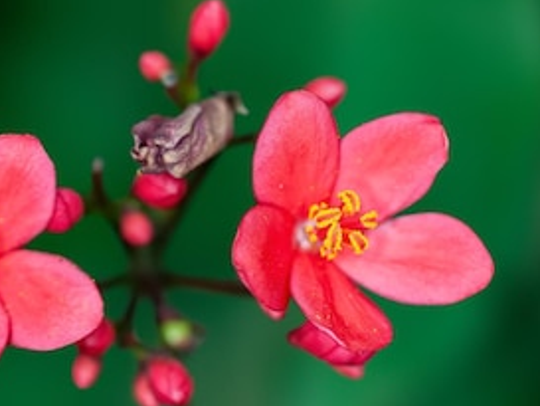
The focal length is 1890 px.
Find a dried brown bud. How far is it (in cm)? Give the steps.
Location: (186, 135)
Edge pixels: (135, 159), (244, 107)
Span in pixels = sqrt((244 - 135)**2 + (159 - 107)**2) = 121 px
True span ~ 1.1 cm
Depth = focal length * true span / span in pixels = 1890 * 1.1 / 121 = 17.2 cm
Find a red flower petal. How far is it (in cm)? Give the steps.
Location: (422, 260)
Edge pixels: (339, 260), (493, 262)
Span in pixels = sqrt((493 - 339)**2 + (262 - 260)**2) = 154 px
True span ~ 1.5 cm
Depth = focal length * true span / span in pixels = 1890 * 1.5 / 154 = 18.4 cm
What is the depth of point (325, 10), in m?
0.23
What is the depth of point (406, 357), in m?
0.24
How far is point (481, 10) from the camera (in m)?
0.23
